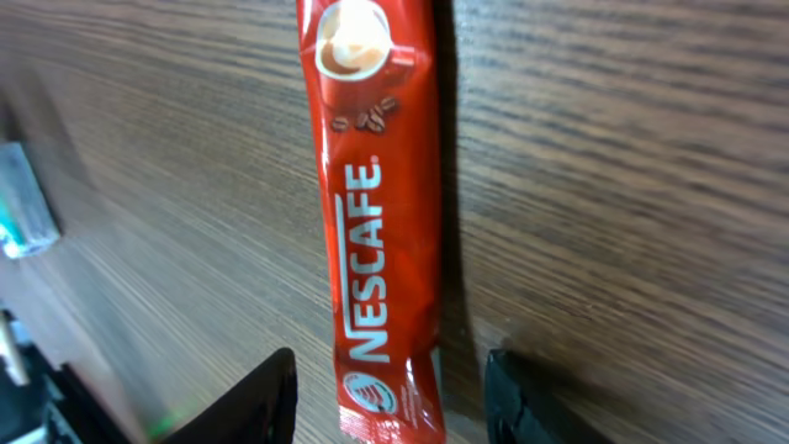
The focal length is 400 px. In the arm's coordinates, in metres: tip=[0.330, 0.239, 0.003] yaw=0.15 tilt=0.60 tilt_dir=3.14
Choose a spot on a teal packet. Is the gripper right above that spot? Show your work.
Teal packet: pixel (28, 228)
Where the gripper would land: (392, 365)
Error right in the picture ≈ -0.304 m
Error up in the picture ≈ -0.032 m, after correcting for the viewing angle (in raw pixels, the point is above the landing spot)
Picture right, in the arm's axes = (cos(yaw), sin(yaw)) = (cos(0.15), sin(0.15)) = (0.989, 0.149)
Picture up, in the arm's axes = (-sin(yaw), cos(yaw)) = (-0.149, 0.989)
Move = error right × picture right + error up × picture up = -0.304 × (0.989, 0.149) + (-0.032) × (-0.149, 0.989) = (-0.296, -0.077) m
Target = tip + move = (0.330, 0.239) + (-0.296, -0.077) = (0.034, 0.162) m
Distance to move = √((-0.296)² + (-0.077)²) = 0.306 m
Lined up (within 0.02 m)? 0.306 ≥ 0.02, so no
